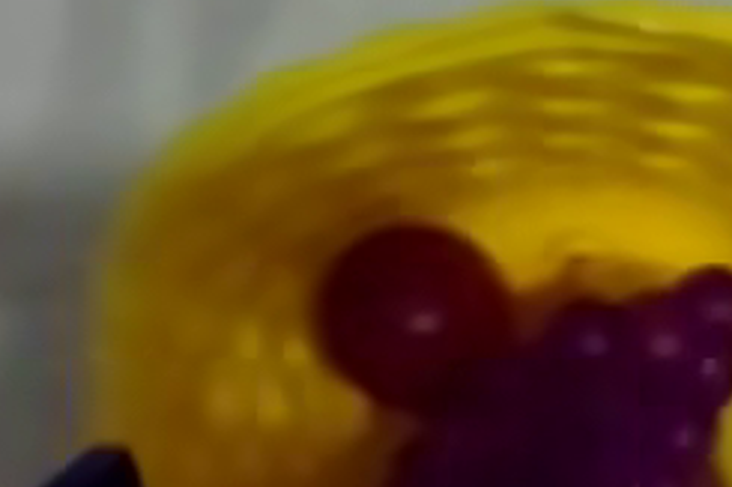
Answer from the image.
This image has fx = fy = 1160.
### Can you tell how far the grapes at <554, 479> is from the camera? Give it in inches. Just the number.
10.2

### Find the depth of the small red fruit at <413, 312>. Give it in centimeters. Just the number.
28.9

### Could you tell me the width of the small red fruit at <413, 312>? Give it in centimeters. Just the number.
4.8

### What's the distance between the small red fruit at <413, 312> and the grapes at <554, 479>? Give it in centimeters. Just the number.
5.8

